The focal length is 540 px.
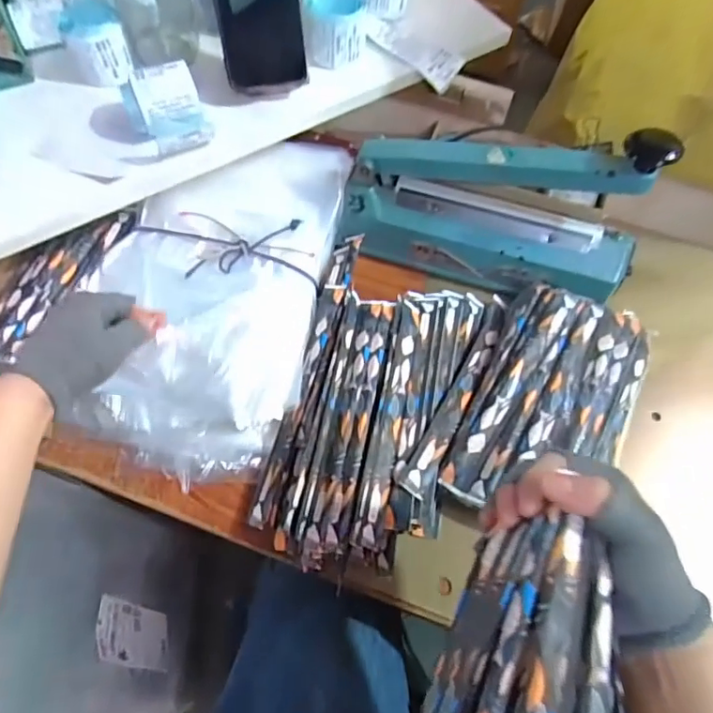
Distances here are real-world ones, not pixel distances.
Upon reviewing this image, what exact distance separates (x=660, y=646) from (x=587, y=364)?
27.3 cm

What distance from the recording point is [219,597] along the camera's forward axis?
82.2 cm

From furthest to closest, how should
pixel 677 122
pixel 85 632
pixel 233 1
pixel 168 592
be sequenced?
pixel 168 592 → pixel 85 632 → pixel 677 122 → pixel 233 1

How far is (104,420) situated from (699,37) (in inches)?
24.99

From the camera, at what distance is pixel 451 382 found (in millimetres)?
523

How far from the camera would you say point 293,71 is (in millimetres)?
532

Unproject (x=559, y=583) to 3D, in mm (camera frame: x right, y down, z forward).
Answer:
(105, 117, 280)

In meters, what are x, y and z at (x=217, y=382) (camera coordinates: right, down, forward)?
(-0.125, 0.023, 0.483)

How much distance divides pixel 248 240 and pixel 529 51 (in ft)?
4.554

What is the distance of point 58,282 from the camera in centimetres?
52.5

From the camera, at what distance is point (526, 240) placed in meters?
0.549

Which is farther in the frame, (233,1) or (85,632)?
(85,632)

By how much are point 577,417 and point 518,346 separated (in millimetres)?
86

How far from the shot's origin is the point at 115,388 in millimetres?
483

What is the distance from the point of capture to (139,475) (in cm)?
49.3

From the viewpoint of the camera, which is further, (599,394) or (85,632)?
(85,632)

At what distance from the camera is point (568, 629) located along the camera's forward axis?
10.65 inches

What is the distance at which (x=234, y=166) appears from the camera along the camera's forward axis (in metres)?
0.558

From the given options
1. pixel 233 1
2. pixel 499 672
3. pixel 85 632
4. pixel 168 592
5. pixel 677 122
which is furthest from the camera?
pixel 168 592

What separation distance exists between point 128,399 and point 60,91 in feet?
1.058

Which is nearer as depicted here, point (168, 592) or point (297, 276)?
point (297, 276)

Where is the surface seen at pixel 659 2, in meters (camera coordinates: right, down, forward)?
(0.285, -0.333, 0.508)

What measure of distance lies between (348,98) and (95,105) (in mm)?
254
